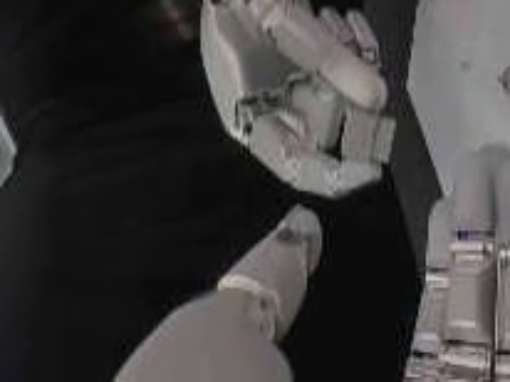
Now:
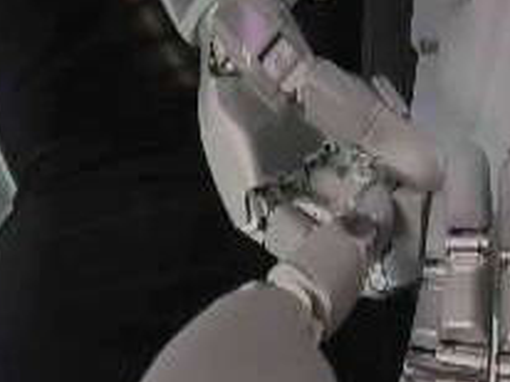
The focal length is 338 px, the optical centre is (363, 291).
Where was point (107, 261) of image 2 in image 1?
[108, 214]
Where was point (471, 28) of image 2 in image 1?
out of view
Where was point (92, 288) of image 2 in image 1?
[94, 241]
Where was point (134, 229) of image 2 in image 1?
[135, 180]
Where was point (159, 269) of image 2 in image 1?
[160, 218]
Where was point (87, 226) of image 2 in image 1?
[88, 181]
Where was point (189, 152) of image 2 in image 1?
[189, 103]
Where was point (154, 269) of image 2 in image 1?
[155, 218]
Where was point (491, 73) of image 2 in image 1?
[485, 9]
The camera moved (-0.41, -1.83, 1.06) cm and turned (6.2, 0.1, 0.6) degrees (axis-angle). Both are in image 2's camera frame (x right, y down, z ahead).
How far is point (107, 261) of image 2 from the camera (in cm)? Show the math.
Match in image 1: (108, 214)
Lens distortion: too large to triangulate
Estimated depth ≈ 97.7 cm
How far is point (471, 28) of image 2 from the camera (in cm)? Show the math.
Match in image 1: out of view, so can't triangulate
Estimated depth ≈ 20.7 cm
